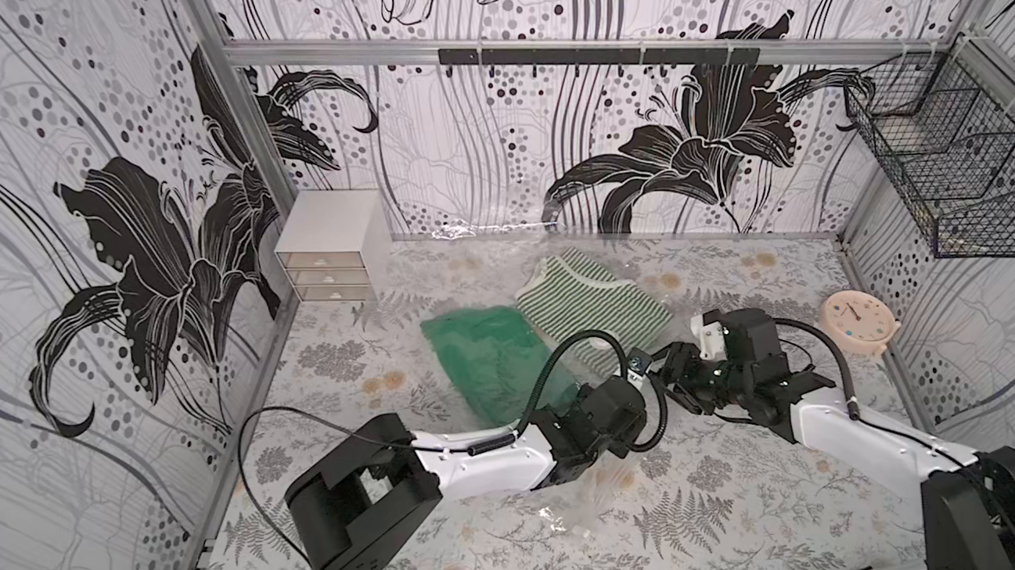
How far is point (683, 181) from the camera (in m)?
1.161
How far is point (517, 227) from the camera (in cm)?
125.4
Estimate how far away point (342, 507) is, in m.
0.481
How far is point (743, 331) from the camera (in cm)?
70.3
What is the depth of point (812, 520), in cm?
85.4
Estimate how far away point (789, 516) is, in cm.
85.8
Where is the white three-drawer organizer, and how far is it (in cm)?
(332, 245), 102.5 cm
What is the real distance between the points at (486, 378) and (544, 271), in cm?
26.7
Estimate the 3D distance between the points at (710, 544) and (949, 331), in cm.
55.8
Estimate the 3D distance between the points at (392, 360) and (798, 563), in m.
0.726
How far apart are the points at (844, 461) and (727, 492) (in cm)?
33.6
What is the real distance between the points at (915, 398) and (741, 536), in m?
0.459
